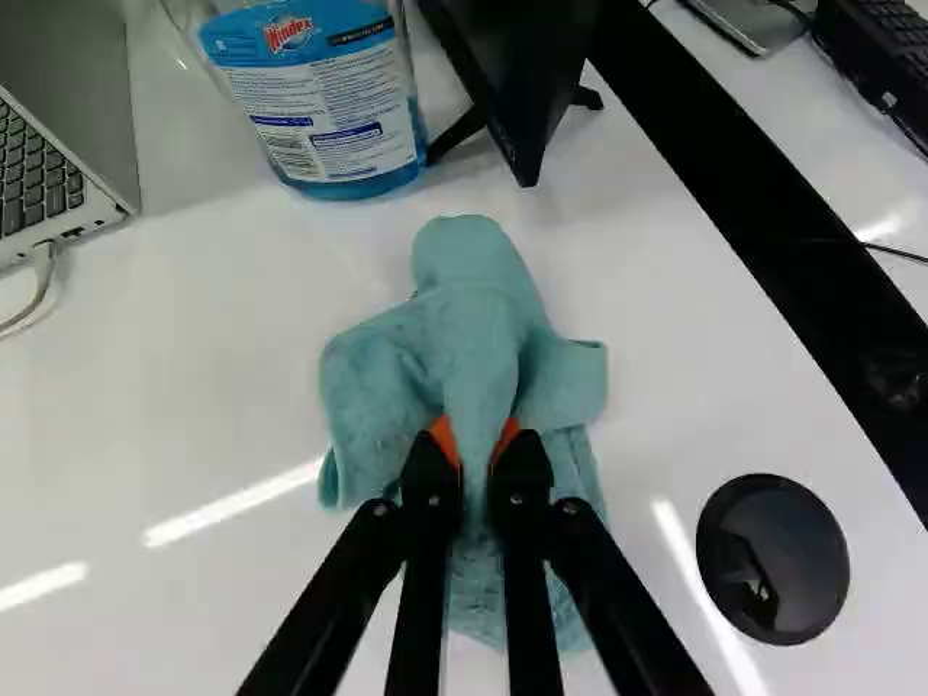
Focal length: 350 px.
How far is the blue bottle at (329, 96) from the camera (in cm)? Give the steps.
True size ≈ 9.5 cm
Endpoints: (244, 110), (412, 84)
Apparent size = sqrt((412 - 244)^2 + (110 - 84)^2) = 170 px
Depth = focal length * true size / apparent size = 350 * 9.5 / 170 = 19.6 cm
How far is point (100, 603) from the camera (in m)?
0.18
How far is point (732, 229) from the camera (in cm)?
25.9
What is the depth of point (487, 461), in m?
0.13
